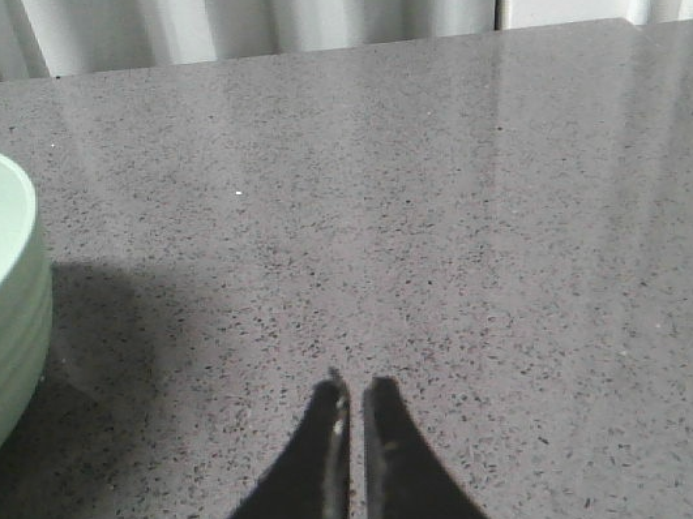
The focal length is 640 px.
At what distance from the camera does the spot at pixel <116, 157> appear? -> 47.0cm.
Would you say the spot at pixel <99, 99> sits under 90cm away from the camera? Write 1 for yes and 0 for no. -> 1
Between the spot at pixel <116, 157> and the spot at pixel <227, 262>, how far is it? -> 17.0cm.
